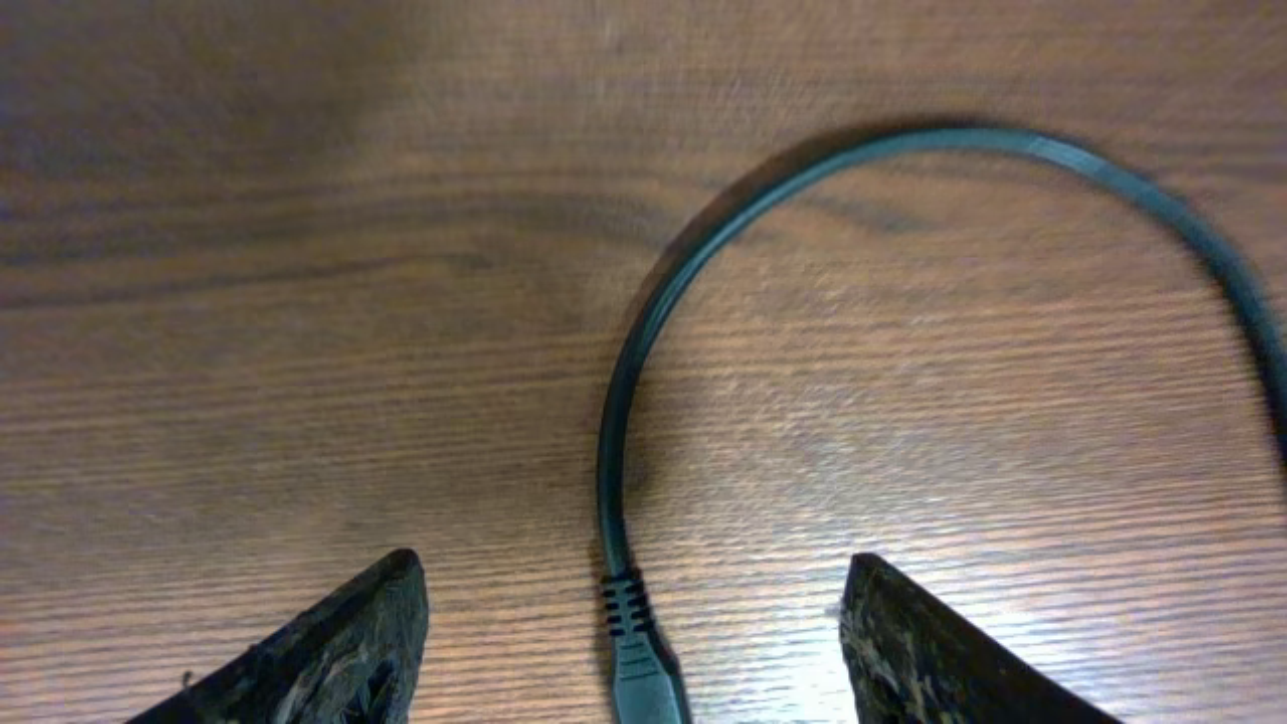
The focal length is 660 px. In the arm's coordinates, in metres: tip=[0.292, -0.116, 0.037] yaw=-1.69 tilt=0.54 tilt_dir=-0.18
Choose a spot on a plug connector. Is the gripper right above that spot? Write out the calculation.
Plug connector: pixel (640, 680)
Where the gripper would land: (630, 546)
Gap right in the image ≈ 0.002 m
Gap up in the image ≈ -0.027 m
Image right, in the arm's axes = (cos(yaw), sin(yaw)) = (cos(-1.69), sin(-1.69)) = (-0.119, -0.993)
Image up, in the arm's axes = (-sin(yaw), cos(yaw)) = (0.993, -0.119)
Move = gap right × image right + gap up × image up = 0.002 × (-0.119, -0.993) + (-0.027) × (0.993, -0.119) = (-0.027, 0.001) m
Target = tip + move = (0.292, -0.116) + (-0.027, 0.001) = (0.265, -0.115) m
Distance to move = √((-0.027)² + 0.001²) = 0.027 m
Lined up (within 0.02 m)? 0.027 ≥ 0.02, so no
